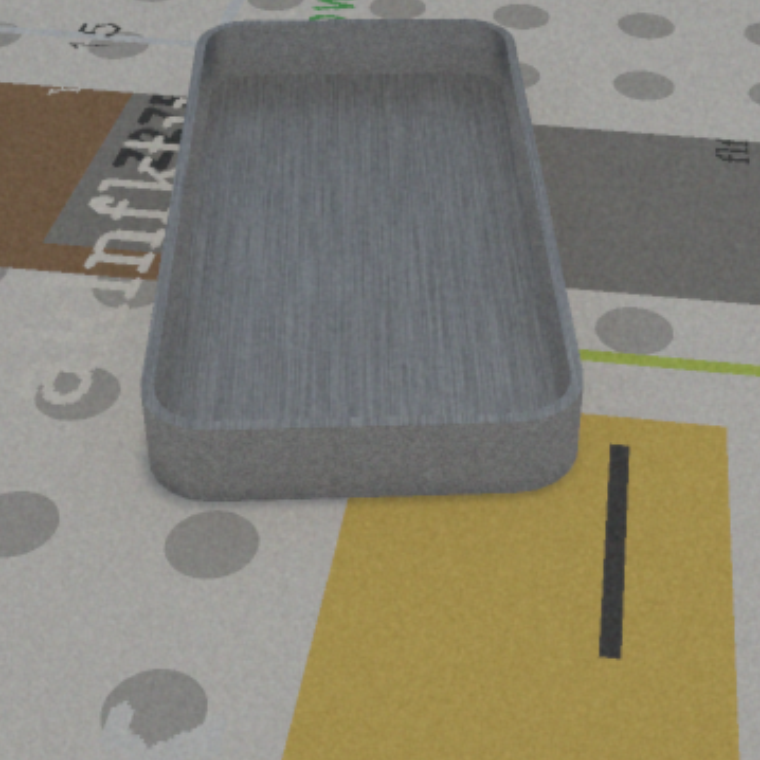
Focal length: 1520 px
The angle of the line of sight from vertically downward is 50 deg.
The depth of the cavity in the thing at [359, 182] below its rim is 1.2 centimetres.
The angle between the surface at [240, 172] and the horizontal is 0 deg.
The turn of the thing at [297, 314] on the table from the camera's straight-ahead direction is 1 deg.
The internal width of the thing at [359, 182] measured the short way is 5.9 centimetres.
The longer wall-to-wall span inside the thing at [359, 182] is 12.1 centimetres.
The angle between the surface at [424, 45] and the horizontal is 90 deg.
